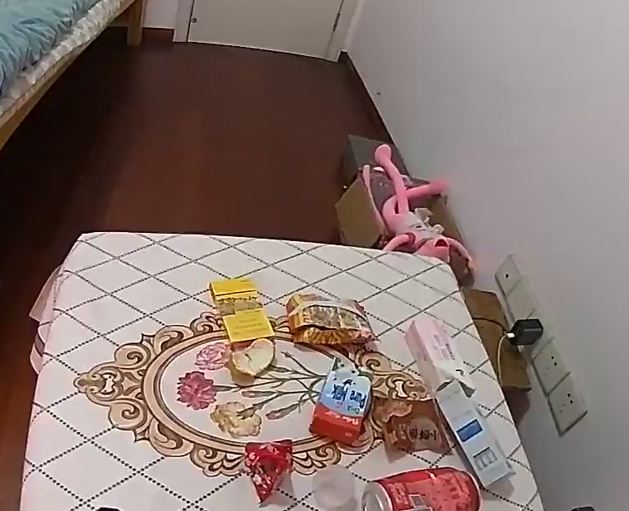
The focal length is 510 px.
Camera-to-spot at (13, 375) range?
0.936 m

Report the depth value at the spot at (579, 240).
0.934 m

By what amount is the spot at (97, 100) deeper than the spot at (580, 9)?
0.940 m

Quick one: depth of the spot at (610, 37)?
0.872 m

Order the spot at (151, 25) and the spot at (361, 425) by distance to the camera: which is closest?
The spot at (361, 425)

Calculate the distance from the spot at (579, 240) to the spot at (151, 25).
2.484 m

